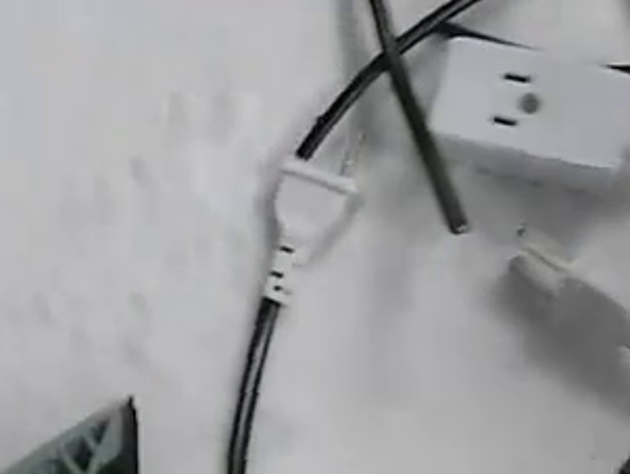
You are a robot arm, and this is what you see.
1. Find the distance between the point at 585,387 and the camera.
24.2 cm
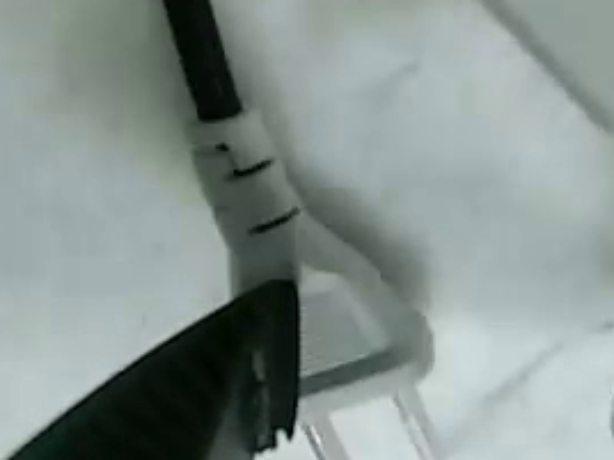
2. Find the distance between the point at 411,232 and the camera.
12.6 cm
